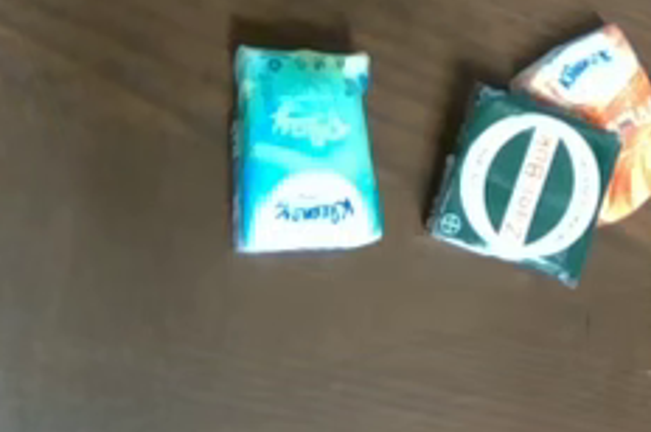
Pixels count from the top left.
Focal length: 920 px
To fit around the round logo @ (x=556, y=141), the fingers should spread 0.055 metres.
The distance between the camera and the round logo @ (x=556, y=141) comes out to 0.360 metres.
